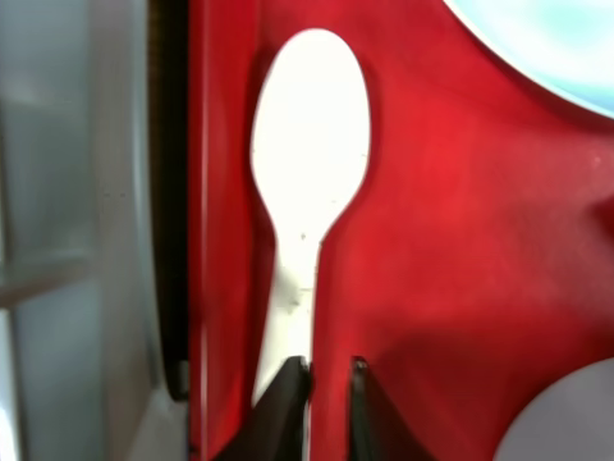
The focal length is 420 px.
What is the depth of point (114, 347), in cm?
8.6
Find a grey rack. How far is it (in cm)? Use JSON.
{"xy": [59, 231], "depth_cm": 7.4}
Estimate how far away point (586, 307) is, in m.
0.131
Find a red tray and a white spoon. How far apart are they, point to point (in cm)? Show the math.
Red tray: pixel (457, 231), depth ≈ 12.9 cm
White spoon: pixel (311, 141), depth ≈ 11.0 cm
Offset in the image plane ≈ 5.0 cm
Depth offset = 12.9 − 11.0 = 1.9 cm
Distance = √(offset in the image plane² + depth offset²) = √(5.0² + 1.9²) = 5.3 cm
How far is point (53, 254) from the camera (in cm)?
7.4
